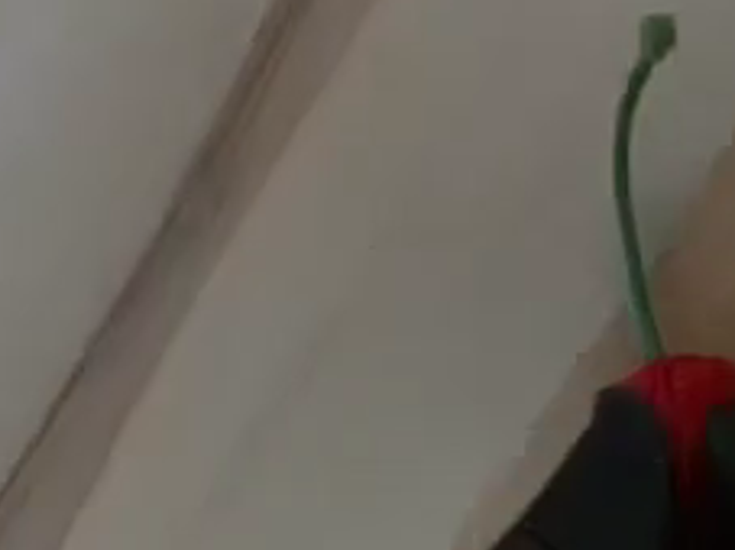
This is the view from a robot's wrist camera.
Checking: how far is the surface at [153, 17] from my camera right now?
approximately 14 cm

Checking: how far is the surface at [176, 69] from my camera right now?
approximately 14 cm

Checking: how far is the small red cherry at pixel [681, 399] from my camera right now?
approximately 10 cm

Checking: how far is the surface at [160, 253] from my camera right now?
approximately 14 cm

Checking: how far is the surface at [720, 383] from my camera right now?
approximately 10 cm

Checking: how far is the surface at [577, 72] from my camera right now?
approximately 12 cm

